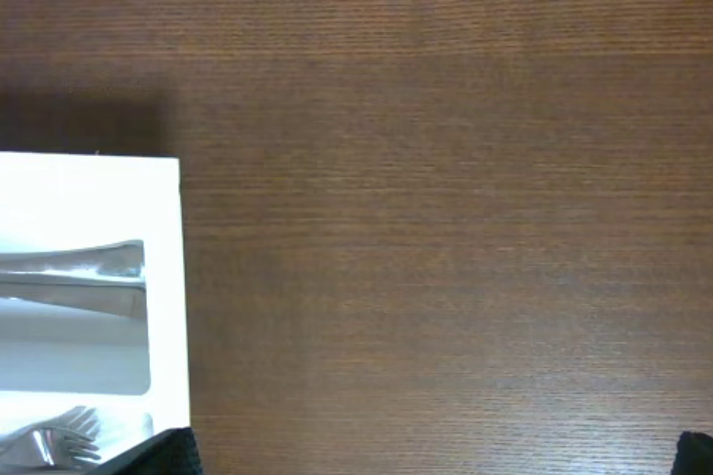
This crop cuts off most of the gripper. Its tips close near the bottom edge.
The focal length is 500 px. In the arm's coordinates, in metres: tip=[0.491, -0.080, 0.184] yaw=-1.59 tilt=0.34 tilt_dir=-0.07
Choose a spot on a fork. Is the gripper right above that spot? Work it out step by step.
Fork: pixel (49, 448)
Spot straight below the gripper: (425, 303)
Offset right in the picture ≈ -0.220 m
Offset up in the picture ≈ -0.088 m
Picture right, in the arm's axes = (cos(yaw), sin(yaw)) = (cos(-1.59), sin(-1.59)) = (-0.019, -1.000)
Picture up, in the arm's axes = (-sin(yaw), cos(yaw)) = (1.000, -0.019)
Move = offset right × picture right + offset up × picture up = -0.220 × (-0.019, -1.000) + (-0.088) × (1.000, -0.019) = (-0.084, 0.222) m
Target = tip + move = (0.491, -0.080) + (-0.084, 0.222) = (0.407, 0.142) m
Length of the move = √((-0.084)² + 0.222²) = 0.237 m
Lined up (within 0.02 m)? 0.237 ≥ 0.02, so no
